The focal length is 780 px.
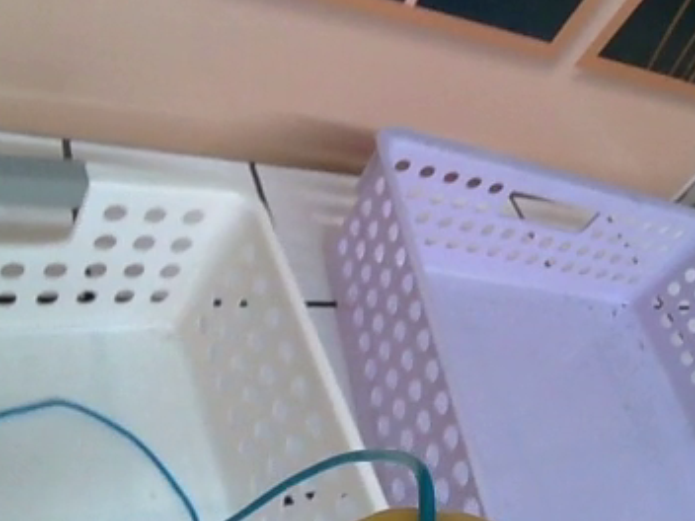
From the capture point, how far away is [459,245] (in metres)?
0.44

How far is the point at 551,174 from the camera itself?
0.42 m

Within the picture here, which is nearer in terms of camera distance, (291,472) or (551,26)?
(291,472)

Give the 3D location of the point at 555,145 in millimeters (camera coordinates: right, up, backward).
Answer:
(150, 83, -551)

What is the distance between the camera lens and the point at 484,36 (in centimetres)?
44.6

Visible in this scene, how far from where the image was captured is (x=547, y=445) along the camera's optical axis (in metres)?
0.40

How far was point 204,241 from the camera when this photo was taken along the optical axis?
31.4 cm

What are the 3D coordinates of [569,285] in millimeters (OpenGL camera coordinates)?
(143, -16, -493)

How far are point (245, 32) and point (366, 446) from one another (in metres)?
0.21

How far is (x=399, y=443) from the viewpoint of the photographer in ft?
1.04

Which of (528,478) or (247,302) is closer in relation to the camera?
(247,302)

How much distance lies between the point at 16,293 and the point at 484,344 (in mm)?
242

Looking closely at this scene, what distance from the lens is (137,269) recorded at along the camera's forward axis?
31.6 cm

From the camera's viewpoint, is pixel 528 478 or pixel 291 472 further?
pixel 528 478

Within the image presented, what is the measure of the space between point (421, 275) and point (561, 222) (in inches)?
6.66

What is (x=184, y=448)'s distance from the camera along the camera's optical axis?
31.3 centimetres

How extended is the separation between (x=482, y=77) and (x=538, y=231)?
0.334 feet
